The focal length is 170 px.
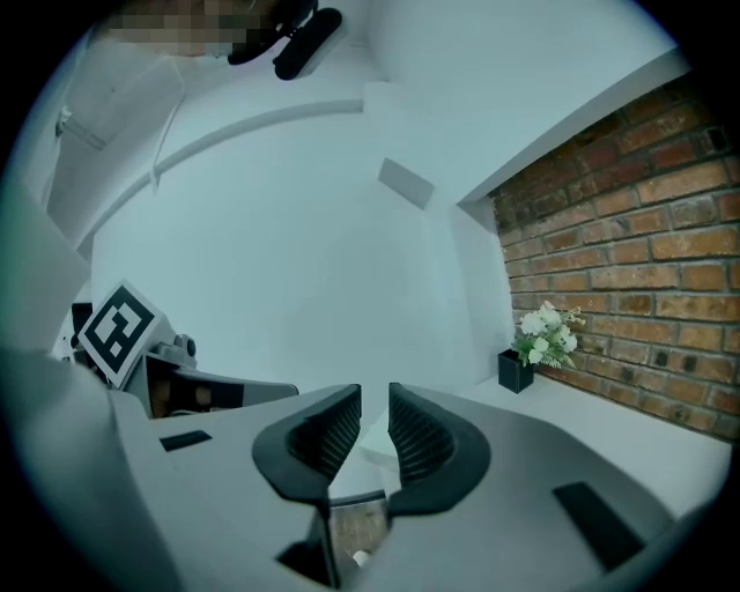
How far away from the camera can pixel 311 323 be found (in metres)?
0.660

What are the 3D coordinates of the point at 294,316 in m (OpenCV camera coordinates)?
(-0.316, 0.085, 0.651)

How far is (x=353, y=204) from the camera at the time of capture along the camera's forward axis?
687 millimetres

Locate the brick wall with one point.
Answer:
(624,231)

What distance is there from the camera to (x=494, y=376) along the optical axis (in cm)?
57.2

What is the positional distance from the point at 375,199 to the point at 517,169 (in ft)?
1.771

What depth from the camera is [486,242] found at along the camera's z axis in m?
0.598

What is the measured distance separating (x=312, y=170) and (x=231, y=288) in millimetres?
625

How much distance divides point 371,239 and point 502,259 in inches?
21.04

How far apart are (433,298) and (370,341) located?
0.318 m

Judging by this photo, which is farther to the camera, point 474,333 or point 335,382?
point 335,382

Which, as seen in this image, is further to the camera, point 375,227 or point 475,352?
point 375,227

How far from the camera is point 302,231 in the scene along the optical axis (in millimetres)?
659

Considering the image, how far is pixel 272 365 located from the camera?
0.633m

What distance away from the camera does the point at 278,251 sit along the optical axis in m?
0.645

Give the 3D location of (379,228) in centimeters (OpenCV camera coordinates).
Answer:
(2.3, -27.8, 70.2)

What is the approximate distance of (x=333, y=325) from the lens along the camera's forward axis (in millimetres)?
671
